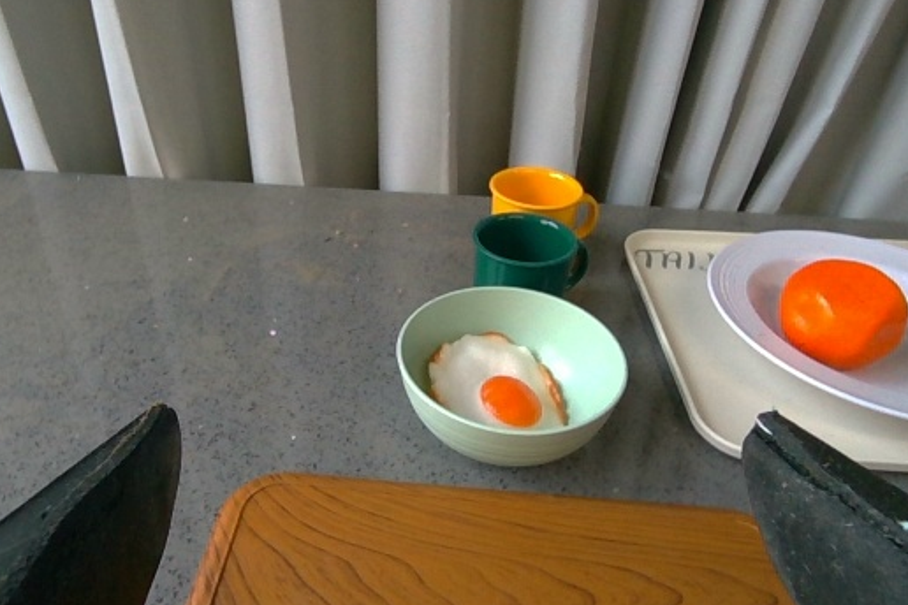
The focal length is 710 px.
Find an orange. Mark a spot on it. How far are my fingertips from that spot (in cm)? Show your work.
Where the fingertips would meet: pixel (455, 431), depth ≈ 10.2 cm
Orange: pixel (845, 315), depth ≈ 44.6 cm
Ahead = object depth - fingertip depth = 44.6 - 10.2 = 34.4 cm
Right of the fingertips ≈ 28.1 cm
Down from the fingertips ≈ -0.1 cm
Straight-line distance = √(ahead² + right² + down²) = √(34.4² + 28.1² + (-0.1)²) = 44.4 cm
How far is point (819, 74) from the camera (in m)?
0.610
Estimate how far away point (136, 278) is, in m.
0.567
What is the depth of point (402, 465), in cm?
39.8
